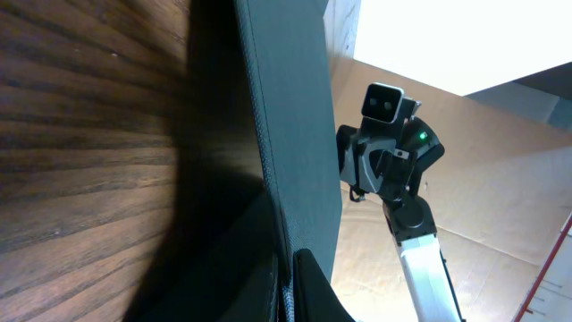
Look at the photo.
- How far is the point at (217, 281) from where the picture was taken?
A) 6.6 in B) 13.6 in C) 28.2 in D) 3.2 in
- A) 6.6 in
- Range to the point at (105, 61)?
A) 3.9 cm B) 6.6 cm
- B) 6.6 cm
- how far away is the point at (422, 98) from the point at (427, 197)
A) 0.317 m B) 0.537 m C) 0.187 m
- A) 0.317 m
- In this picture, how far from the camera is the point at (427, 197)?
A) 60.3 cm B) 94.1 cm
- B) 94.1 cm
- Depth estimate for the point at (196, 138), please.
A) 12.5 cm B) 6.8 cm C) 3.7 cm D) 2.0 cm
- A) 12.5 cm
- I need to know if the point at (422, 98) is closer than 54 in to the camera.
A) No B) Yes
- B) Yes
